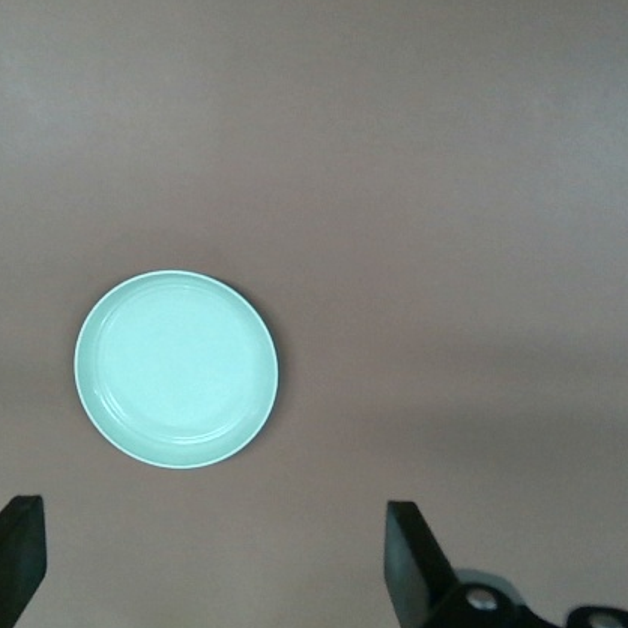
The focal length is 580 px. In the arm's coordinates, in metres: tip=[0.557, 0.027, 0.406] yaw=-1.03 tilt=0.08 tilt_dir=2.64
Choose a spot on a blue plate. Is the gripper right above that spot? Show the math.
Blue plate: at (176, 365)
Going straight down, the gripper lands at: (271, 297)
Gap right in the image ≈ -0.095 m
Gap up in the image ≈ -0.068 m
Image right, in the arm's axes = (cos(yaw), sin(yaw)) = (cos(-1.03), sin(-1.03)) = (0.515, -0.857)
Image up, in the arm's axes = (-sin(yaw), cos(yaw)) = (0.857, 0.515)
Move = gap right × image right + gap up × image up = -0.095 × (0.515, -0.857) + (-0.068) × (0.857, 0.515) = (-0.107, 0.046) m
Goal = tip + move = (0.557, 0.027) + (-0.107, 0.046) = (0.450, 0.073) m
Distance to move = √((-0.107)² + 0.046²) = 0.116 m
Lined up (within 0.02 m)? 0.116 ≥ 0.02, so no
